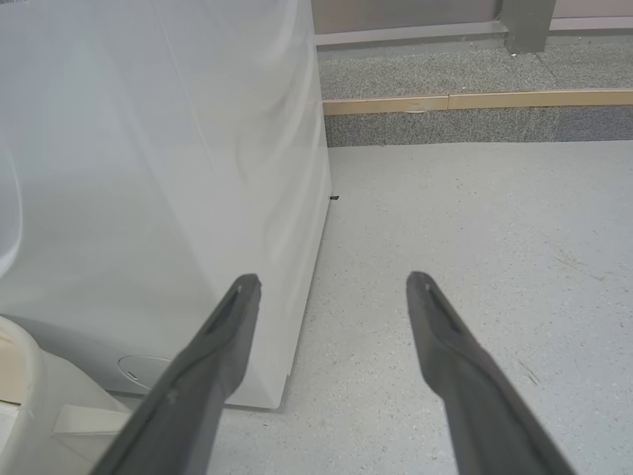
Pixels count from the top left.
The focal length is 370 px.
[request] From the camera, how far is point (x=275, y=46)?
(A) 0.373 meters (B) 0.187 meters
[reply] (A)
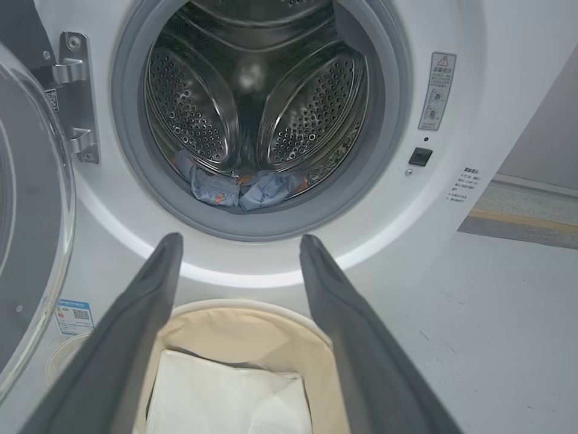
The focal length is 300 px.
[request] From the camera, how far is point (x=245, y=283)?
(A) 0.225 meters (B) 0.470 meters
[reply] (B)
